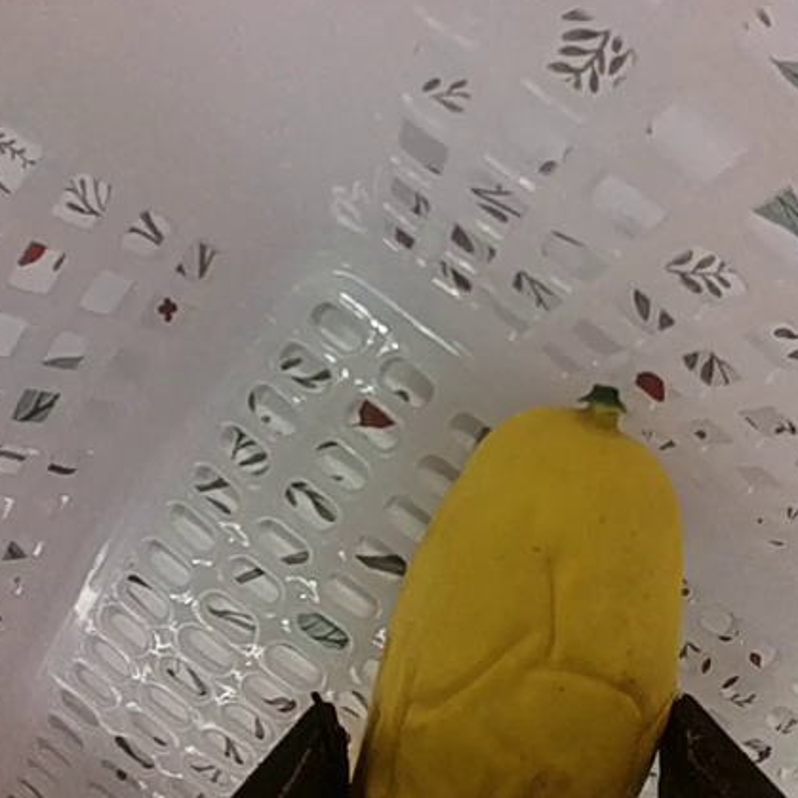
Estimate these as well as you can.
State whether the white basket at pixel 225,576 appears left or right of the gripper.
Answer:
Left.
How far should the end effector advance along its axis to be level with the white basket at pixel 225,576, in centimetres?
Answer:
2.7 cm.
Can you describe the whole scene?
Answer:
The camera looks down into a white plastic basket with rows of holes in its base and sides. A surface with a leafy print and some red spots shows through the holes. At the bottom of the view, a creased yellow object with a green tip sits between two dark gripper fingers.
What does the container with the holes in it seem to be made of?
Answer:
White plastic
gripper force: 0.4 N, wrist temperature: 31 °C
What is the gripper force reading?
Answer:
0.4 N
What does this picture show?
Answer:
A yellow, rounded object with a small green tip is between dark gripper fingers above a white basket full of holes.
